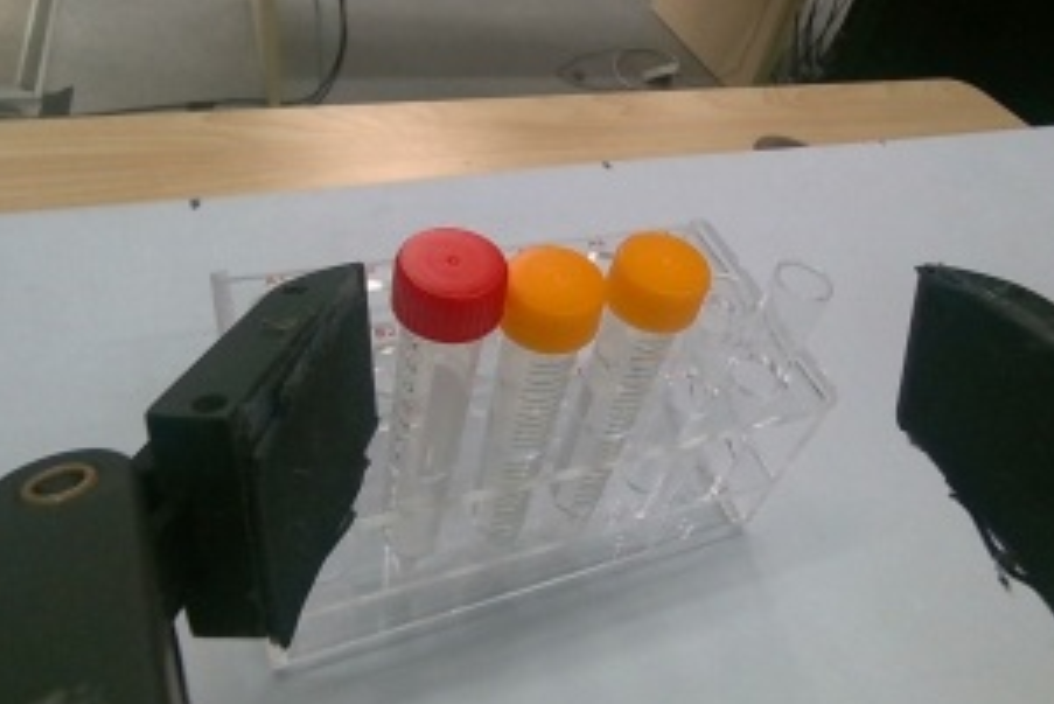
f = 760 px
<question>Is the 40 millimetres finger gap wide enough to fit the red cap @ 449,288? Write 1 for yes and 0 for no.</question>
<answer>1</answer>
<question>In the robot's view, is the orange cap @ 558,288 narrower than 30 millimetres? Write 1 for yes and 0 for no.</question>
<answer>1</answer>
